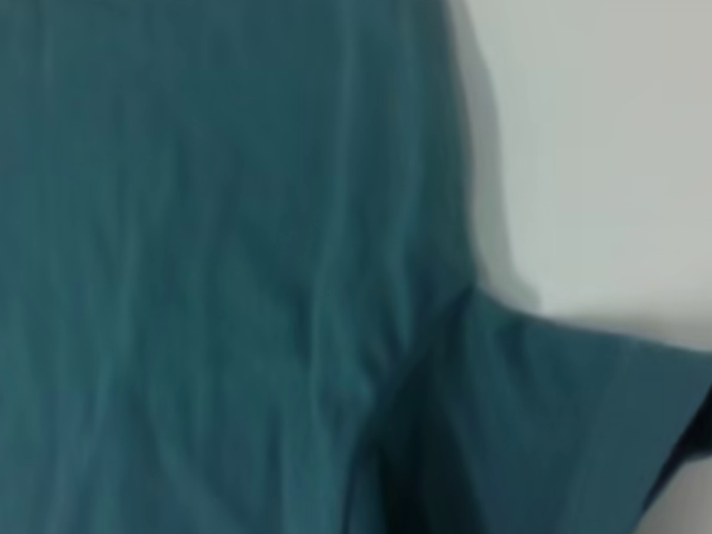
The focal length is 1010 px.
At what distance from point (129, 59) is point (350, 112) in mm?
108

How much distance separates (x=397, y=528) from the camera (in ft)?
0.822

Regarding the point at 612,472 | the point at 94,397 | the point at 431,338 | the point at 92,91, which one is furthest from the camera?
the point at 92,91

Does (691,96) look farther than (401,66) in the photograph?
No

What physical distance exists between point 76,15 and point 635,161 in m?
0.238

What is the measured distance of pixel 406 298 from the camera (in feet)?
0.890

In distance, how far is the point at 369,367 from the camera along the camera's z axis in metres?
0.269

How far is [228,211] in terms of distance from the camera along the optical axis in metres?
0.316

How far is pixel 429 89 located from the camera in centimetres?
28.9

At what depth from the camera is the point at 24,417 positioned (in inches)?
13.21

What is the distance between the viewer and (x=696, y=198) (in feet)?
0.789

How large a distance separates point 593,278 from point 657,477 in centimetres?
4.9

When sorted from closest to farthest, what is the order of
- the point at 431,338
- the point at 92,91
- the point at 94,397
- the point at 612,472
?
the point at 612,472 < the point at 431,338 < the point at 94,397 < the point at 92,91

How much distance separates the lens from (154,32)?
0.363 m

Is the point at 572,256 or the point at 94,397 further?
the point at 94,397

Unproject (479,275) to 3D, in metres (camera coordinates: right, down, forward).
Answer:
(0.032, 0.002, 0.264)

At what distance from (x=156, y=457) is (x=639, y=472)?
0.462 ft

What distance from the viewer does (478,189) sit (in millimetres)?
272

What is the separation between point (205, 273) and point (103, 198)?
0.201 feet

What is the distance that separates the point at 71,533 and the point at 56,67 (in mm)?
181

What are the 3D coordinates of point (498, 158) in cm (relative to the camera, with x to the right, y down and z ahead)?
(3.8, -2.9, 27.2)

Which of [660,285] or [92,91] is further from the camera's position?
[92,91]

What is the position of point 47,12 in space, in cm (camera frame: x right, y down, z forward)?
(-12.4, -10.3, 40.4)
